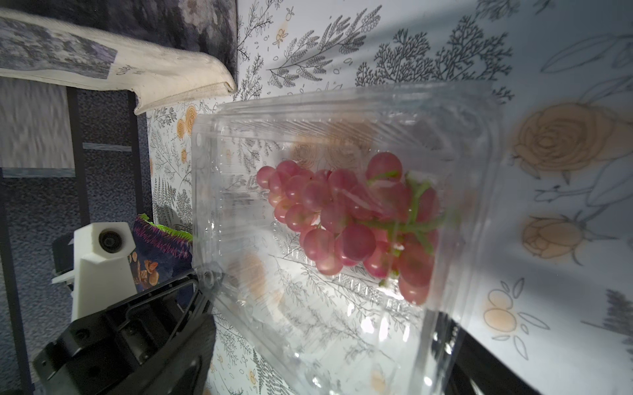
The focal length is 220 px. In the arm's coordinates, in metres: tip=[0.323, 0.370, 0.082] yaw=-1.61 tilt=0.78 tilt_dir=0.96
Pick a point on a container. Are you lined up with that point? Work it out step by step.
Container: pixel (337, 331)
Spot straight below the gripper: (386, 274)
Error right in the picture ≈ -0.045 m
Error up in the picture ≈ -0.060 m
Picture right, in the arm's axes = (cos(yaw), sin(yaw)) = (cos(-1.61), sin(-1.61)) = (-0.039, -0.999)
Picture up, in the arm's axes = (-sin(yaw), cos(yaw)) = (0.999, -0.039)
Move = error right · picture right + error up · picture up = -0.045 · (-0.039, -0.999) + (-0.060) · (0.999, -0.039) = (-0.058, 0.047) m
New position = tip + move = (0.323, 0.370) + (-0.058, 0.047) = (0.265, 0.417) m
Length of the move = √((-0.058)² + 0.047²) = 0.075 m
Lined up (within 0.02 m)? 0.075 ≥ 0.02, so no
